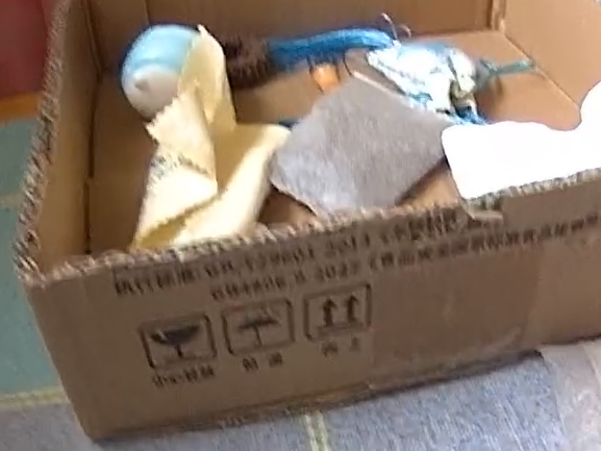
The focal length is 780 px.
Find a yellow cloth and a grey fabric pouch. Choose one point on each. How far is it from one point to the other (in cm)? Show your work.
Yellow cloth: pixel (206, 178), depth: about 29.9 cm
Grey fabric pouch: pixel (362, 145), depth: about 30.8 cm
Offset in the image plane: about 6.4 cm
Depth offset = 30.8 - 29.9 = 0.9 cm
Straight-line distance = sqrt(offset in the image plane^2 + depth offset^2) = sqrt(6.4^2 + 0.9^2) = 6.5 cm
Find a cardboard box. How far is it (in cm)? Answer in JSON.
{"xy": [310, 309], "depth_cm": 22.7}
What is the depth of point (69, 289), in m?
0.204
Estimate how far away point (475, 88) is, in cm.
35.5
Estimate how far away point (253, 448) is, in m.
0.250
